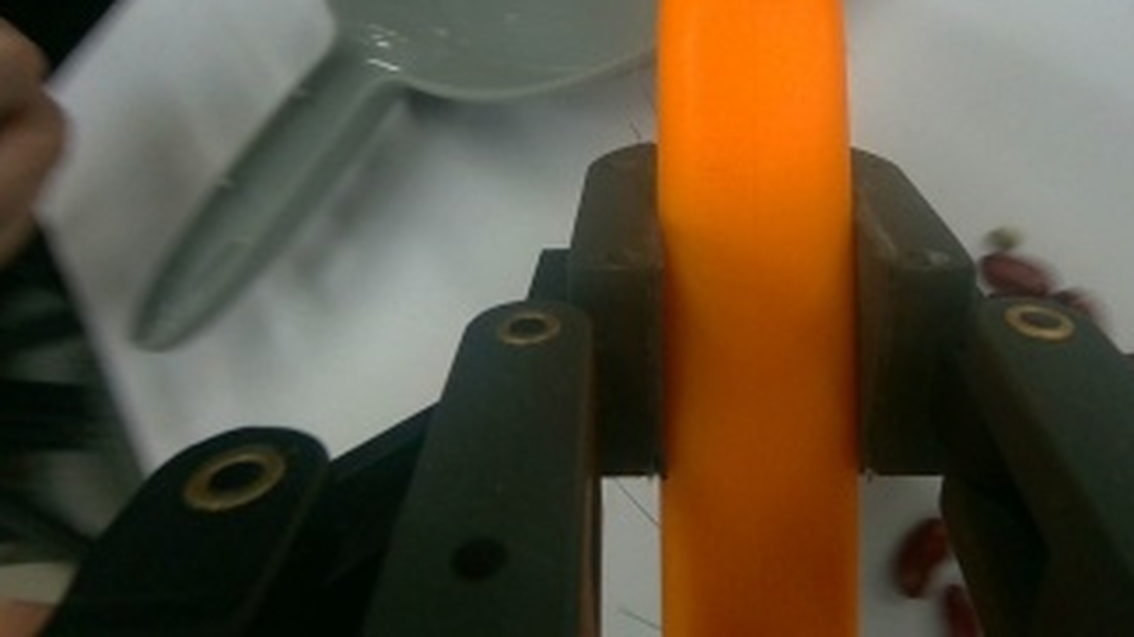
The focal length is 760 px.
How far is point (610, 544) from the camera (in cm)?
17.8
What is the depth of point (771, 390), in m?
0.070
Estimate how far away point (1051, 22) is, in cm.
17.3
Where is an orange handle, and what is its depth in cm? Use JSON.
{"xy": [750, 85], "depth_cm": 7.1}
